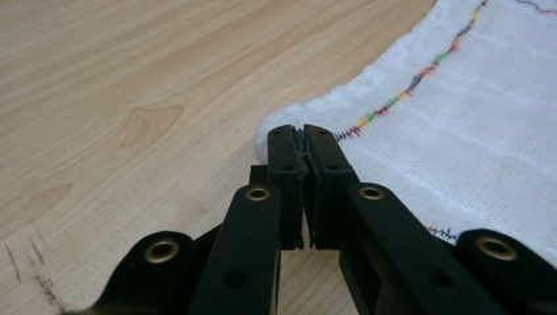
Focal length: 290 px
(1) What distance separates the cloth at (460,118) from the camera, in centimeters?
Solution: 16.6 cm
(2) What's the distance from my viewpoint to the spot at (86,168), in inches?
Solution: 5.5 in
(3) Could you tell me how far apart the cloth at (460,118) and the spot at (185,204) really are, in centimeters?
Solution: 16.0 cm
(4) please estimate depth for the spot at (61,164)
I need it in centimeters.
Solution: 14.0 cm
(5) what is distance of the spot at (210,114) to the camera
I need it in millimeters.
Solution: 159 mm
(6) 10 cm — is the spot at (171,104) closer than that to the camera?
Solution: No
